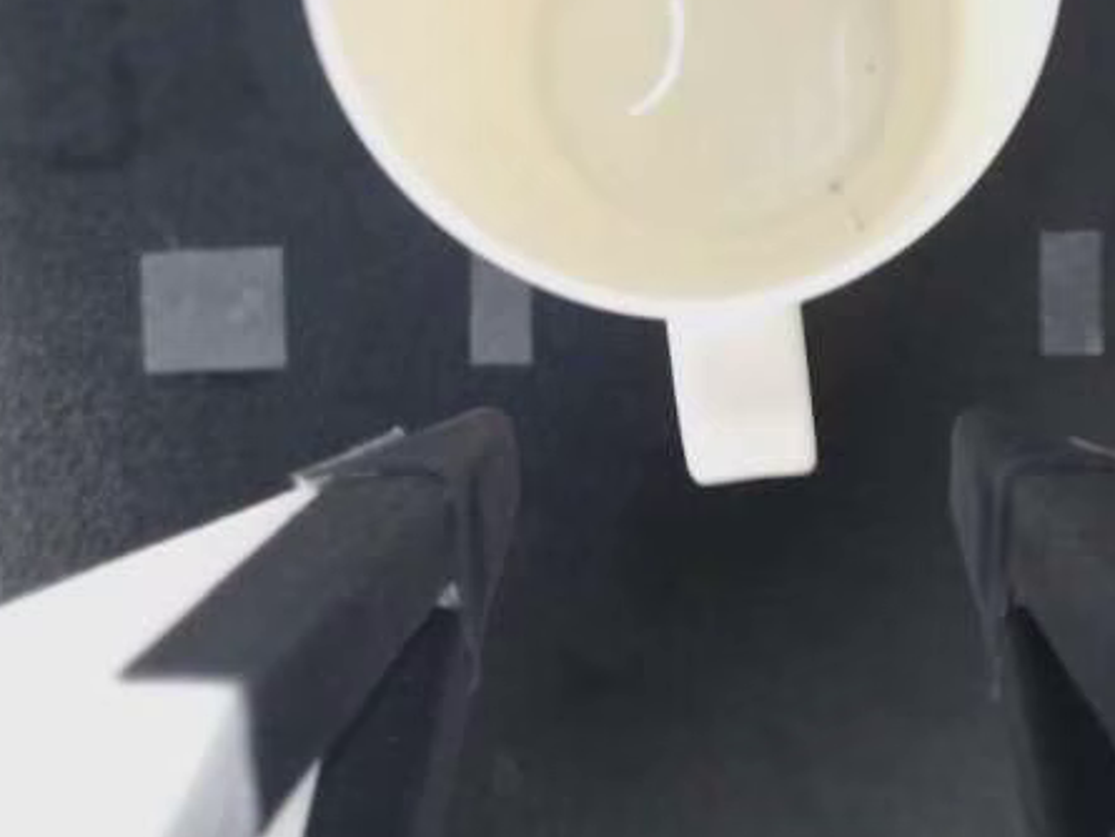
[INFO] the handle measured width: 15 millimetres
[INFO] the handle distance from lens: 175 millimetres
